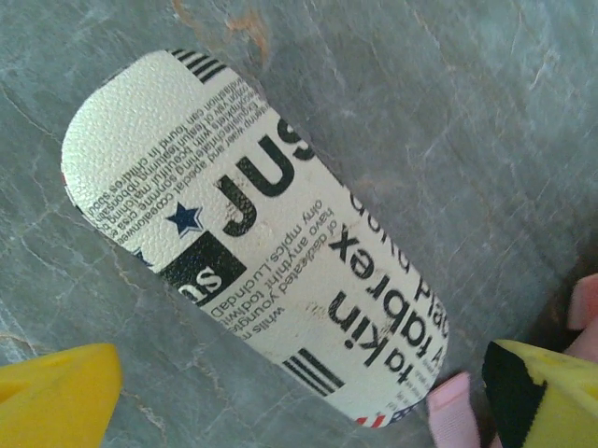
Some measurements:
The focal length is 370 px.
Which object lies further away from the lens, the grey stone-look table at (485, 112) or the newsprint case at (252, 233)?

the grey stone-look table

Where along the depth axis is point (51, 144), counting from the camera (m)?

approximately 0.116 m

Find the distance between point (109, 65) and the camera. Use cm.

approximately 11.7 cm

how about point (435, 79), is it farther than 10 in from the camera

no

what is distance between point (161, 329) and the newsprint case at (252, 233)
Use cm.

approximately 6.5 cm

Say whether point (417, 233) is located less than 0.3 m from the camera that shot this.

yes

